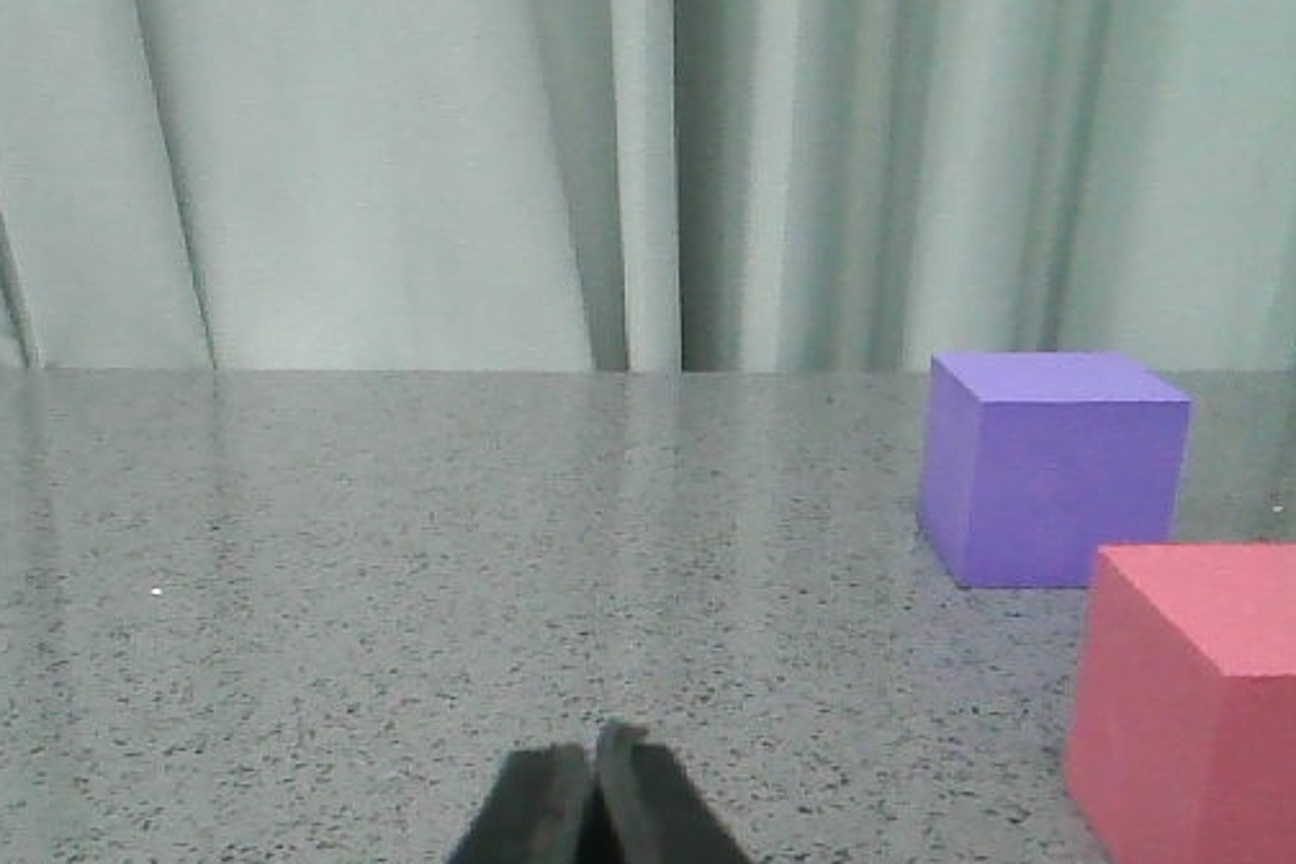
measured distance the pink-red block near (1238, 736) to the purple block near (1055, 451) (m): 0.167
less depth (the pink-red block near (1238, 736) vs the purple block near (1055, 451)): pink-red block
true width of the purple block near (1055, 451) (m): 0.079
